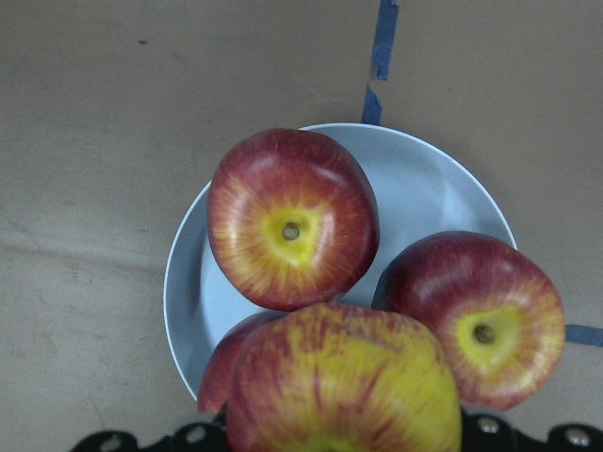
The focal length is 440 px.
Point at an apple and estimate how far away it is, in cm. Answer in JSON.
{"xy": [344, 386], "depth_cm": 10.6}
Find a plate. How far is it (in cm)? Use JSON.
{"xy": [424, 193], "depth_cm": 22.6}
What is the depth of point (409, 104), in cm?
22.8
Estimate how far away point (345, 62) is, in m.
0.228
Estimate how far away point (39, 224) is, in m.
0.244
